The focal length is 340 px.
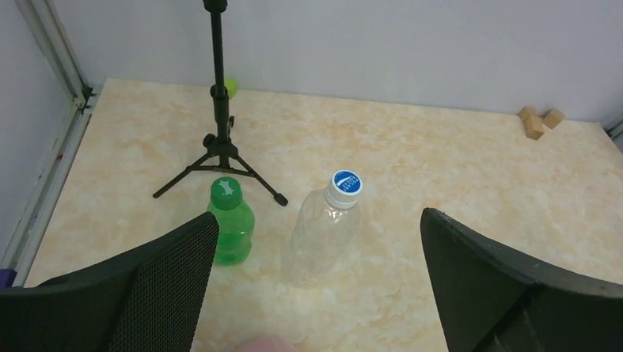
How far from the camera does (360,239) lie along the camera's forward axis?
0.519 metres

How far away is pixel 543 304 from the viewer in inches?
2.72

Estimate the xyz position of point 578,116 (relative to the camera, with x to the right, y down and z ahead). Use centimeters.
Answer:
(65.3, -14.5, 81.0)

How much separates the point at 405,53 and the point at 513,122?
1.093ft

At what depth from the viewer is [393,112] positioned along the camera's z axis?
2.301 feet

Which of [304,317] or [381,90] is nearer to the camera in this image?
[304,317]

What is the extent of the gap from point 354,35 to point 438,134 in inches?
10.43

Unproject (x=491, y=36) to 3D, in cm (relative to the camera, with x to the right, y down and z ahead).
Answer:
(32.7, -25.3, 60.6)

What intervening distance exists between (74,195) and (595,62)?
3.163 feet

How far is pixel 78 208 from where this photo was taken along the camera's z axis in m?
0.469

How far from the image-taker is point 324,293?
1.516 ft

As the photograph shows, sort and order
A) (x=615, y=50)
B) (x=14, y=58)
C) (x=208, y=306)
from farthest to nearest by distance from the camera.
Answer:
(x=615, y=50) > (x=14, y=58) > (x=208, y=306)

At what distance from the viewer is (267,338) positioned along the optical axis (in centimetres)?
41.5

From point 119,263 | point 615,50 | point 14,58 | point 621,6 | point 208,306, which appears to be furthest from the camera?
point 615,50

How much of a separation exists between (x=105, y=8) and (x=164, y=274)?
0.570 m

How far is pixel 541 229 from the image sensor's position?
0.594m

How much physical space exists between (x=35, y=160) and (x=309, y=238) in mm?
446

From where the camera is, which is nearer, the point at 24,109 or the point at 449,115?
the point at 24,109

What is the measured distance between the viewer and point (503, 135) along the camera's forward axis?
72.5 centimetres

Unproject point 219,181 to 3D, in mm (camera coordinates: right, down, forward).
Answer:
(-92, 5, 346)

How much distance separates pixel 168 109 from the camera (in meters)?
0.598

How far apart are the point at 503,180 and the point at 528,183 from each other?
0.057m
